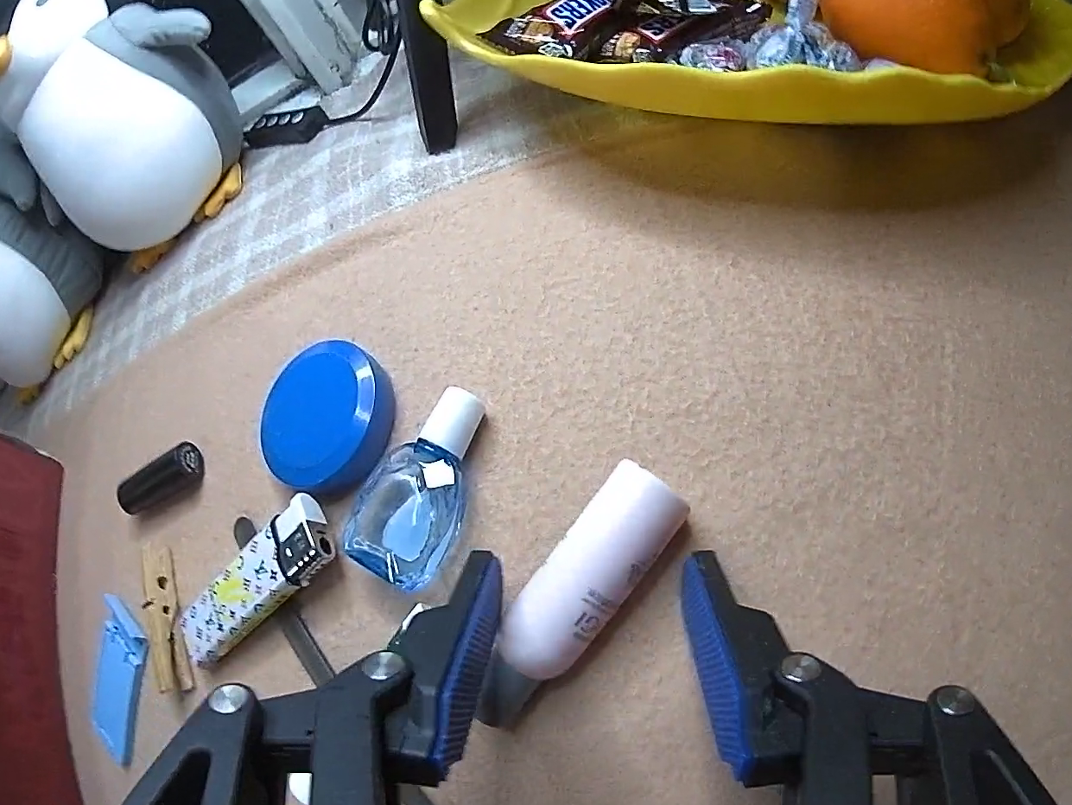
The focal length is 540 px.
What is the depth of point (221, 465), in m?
0.172
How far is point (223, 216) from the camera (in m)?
0.236
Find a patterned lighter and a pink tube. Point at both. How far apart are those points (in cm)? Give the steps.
Patterned lighter: pixel (259, 578), depth ≈ 13.6 cm
Pink tube: pixel (596, 571), depth ≈ 11.4 cm
Offset in the image plane ≈ 10.3 cm
Depth offset = 13.6 − 11.4 = 2.2 cm
Distance = √(offset in the image plane² + depth offset²) = √(10.3² + 2.2²) = 10.5 cm
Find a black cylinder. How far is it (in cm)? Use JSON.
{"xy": [159, 478], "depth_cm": 16.2}
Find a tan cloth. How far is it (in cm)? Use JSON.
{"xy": [847, 390], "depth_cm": 13.3}
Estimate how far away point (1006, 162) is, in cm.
14.4
